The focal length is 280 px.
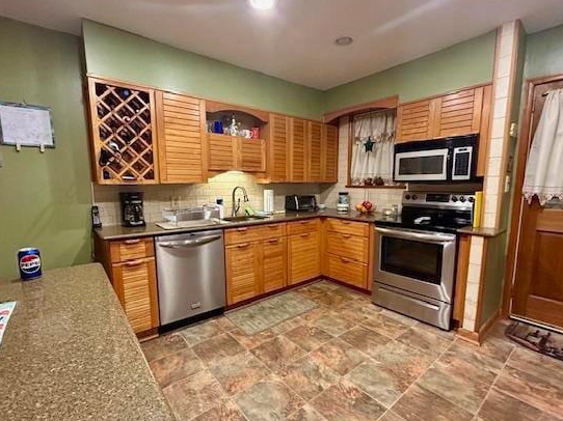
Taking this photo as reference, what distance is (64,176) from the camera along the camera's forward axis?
248cm

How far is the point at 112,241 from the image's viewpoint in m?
2.12

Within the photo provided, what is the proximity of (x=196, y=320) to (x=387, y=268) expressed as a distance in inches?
77.2

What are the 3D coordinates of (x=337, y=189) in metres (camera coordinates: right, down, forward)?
(0.82, -0.30, 4.10)

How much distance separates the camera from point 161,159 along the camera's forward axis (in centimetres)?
259

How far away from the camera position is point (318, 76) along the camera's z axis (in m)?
3.38

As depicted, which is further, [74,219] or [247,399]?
[74,219]

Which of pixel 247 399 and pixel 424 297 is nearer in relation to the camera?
pixel 247 399

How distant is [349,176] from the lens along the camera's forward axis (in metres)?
3.92

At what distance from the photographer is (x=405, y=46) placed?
2.61 m

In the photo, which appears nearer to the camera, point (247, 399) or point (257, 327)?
point (247, 399)

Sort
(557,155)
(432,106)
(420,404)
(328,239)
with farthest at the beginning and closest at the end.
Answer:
(328,239), (432,106), (557,155), (420,404)

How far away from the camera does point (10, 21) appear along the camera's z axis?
2.23 metres

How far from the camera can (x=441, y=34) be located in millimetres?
2401

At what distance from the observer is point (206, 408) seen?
1627 mm

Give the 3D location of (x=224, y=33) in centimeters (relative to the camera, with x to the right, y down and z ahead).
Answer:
(-48, -150, 243)

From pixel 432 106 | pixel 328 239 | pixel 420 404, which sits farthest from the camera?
pixel 328 239

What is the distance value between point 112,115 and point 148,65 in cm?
56

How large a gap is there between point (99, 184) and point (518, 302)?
3.94m

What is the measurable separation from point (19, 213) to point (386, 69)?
3.75m

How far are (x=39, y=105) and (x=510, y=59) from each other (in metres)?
3.82

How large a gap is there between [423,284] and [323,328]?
101cm

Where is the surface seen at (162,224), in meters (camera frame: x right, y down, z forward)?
(-1.13, 0.14, 2.67)
